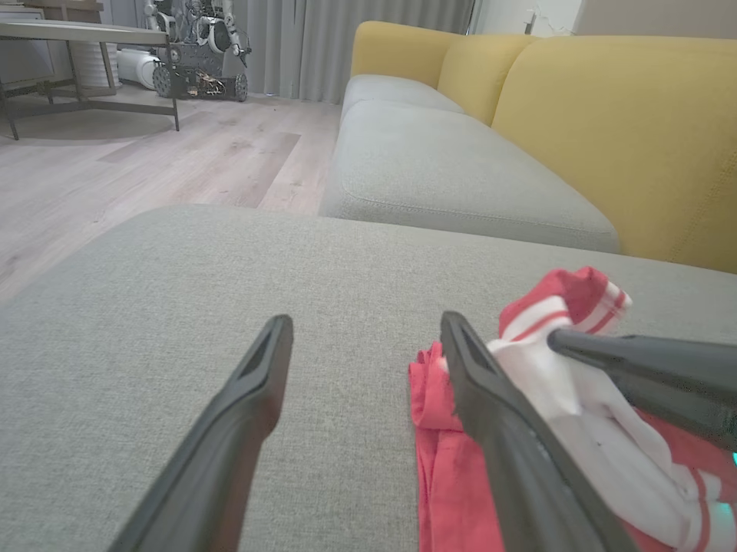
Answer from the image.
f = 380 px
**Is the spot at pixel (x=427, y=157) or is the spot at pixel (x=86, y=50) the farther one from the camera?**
the spot at pixel (x=86, y=50)

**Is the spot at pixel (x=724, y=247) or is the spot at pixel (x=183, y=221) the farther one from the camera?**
the spot at pixel (x=724, y=247)

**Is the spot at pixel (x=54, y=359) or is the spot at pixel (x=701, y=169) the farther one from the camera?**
the spot at pixel (x=701, y=169)

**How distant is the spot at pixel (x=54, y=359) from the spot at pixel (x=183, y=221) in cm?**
22.1 centimetres

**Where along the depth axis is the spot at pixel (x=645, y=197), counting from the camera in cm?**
71.7 centimetres

